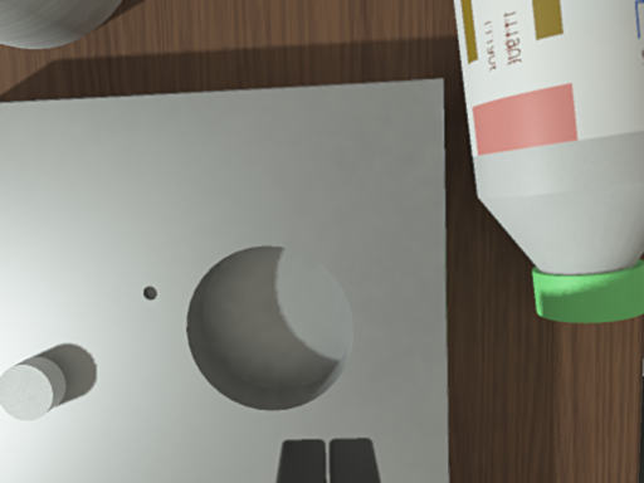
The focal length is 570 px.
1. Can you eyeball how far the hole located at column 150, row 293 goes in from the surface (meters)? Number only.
0.003
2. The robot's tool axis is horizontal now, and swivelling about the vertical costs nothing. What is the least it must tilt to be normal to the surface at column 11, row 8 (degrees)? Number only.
3
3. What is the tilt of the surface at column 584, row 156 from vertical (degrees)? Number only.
74
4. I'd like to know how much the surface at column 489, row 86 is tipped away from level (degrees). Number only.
61
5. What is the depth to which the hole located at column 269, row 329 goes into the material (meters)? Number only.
0.018
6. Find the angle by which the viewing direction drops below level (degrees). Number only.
82
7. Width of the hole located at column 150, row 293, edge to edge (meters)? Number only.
0.005
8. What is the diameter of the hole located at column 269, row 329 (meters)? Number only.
0.053
